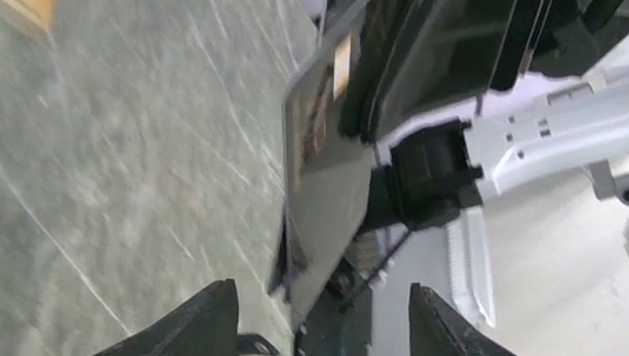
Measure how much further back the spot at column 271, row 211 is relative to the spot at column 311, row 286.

338 mm.

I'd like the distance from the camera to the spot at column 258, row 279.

447 mm.

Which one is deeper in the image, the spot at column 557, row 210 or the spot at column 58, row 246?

The spot at column 557, row 210.

